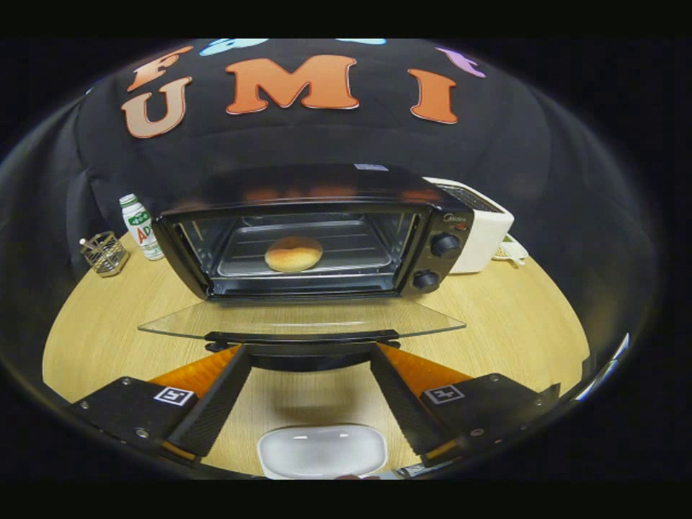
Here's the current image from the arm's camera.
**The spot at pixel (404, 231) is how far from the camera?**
about 0.283 m

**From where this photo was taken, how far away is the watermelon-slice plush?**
I don't see the watermelon-slice plush anywhere in the frame.

